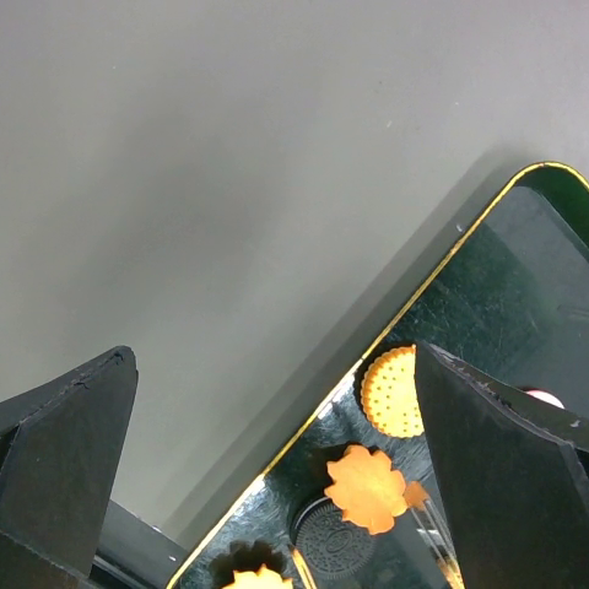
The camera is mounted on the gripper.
- Could you work out how far sideways the hand has to go to line up with the orange flower-edged cookie at pixel 368,490, in millimeters? Roughly is fine. Return JSON. Use signs: + is right.
- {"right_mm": 49}
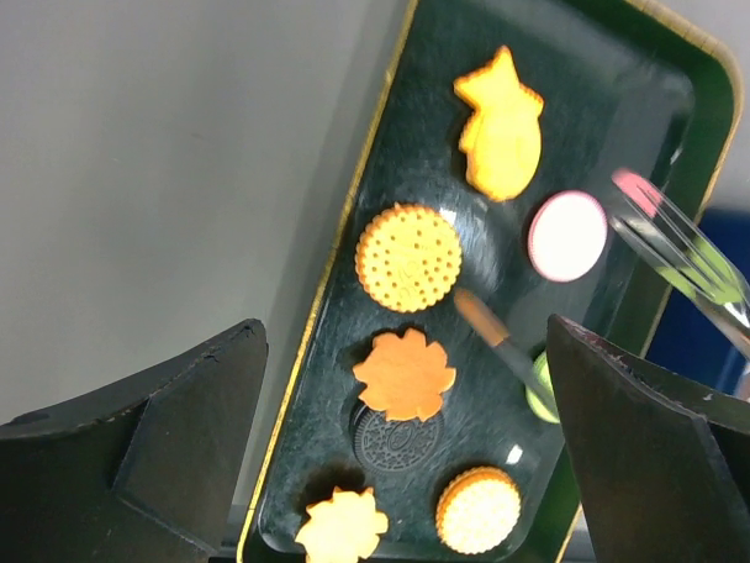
- Could you work out how far sideways the hand has to go to line up with the tray at pixel 639,90, in millimeters? Roughly is fine. Return JSON. Positive means right.
- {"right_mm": 121}
